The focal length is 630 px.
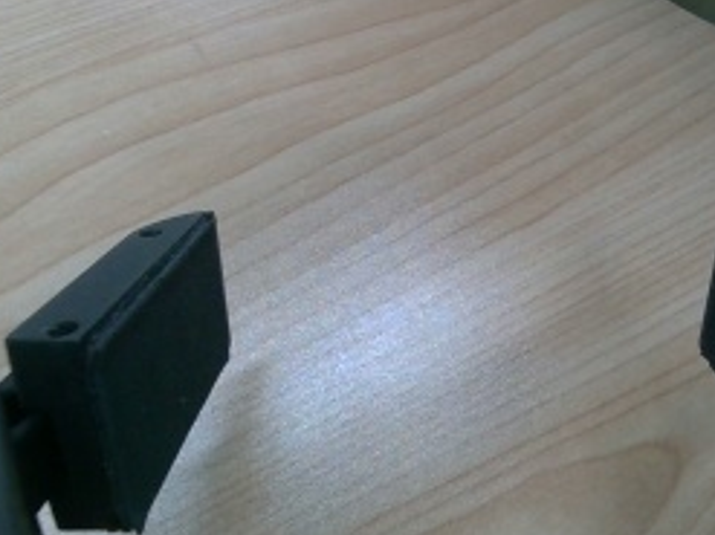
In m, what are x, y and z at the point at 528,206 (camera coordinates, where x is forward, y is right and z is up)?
(0.144, 0.040, 0.014)

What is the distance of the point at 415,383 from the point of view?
124 millimetres

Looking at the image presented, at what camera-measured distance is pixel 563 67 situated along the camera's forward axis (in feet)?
0.538

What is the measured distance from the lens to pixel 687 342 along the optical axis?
12.8 cm

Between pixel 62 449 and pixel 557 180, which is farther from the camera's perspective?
pixel 557 180

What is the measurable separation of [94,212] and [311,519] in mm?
79

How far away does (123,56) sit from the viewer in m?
0.162

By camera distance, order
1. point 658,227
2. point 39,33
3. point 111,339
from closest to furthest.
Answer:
point 111,339 → point 658,227 → point 39,33

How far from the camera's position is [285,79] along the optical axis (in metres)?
0.160

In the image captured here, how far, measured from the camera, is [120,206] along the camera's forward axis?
0.142 metres

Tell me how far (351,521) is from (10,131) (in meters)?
0.115

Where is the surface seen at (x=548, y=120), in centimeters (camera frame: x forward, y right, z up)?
(15.6, 4.9, 3.8)

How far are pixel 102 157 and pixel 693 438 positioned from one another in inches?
5.52

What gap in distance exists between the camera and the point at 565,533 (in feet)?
0.364

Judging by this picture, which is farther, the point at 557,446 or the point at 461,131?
the point at 461,131

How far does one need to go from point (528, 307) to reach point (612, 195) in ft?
0.126

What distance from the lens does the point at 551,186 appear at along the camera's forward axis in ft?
0.480

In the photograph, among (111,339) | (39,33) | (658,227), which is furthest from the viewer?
(39,33)

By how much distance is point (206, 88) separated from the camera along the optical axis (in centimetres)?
15.8

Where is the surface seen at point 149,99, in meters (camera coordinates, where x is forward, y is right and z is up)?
(0.156, -0.049, 0.040)

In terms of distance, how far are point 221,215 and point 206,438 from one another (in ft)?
0.158

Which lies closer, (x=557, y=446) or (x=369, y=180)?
(x=557, y=446)

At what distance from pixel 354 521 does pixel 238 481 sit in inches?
0.87
